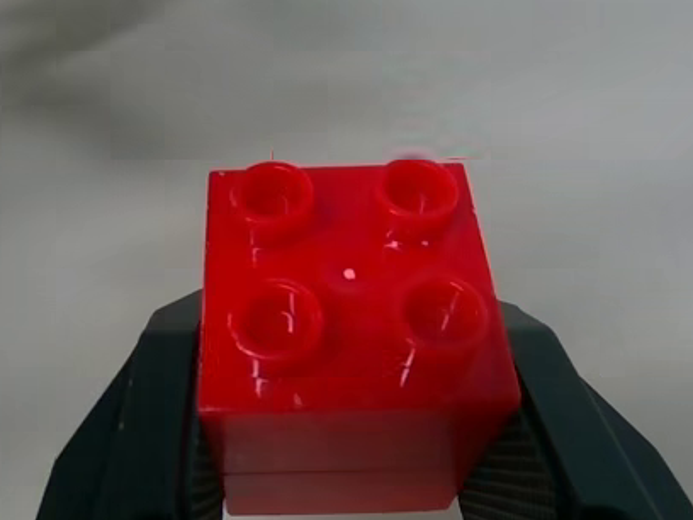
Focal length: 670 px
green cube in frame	no
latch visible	no
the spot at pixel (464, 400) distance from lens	6.8 centimeters
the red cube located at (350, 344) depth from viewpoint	6.8 centimeters
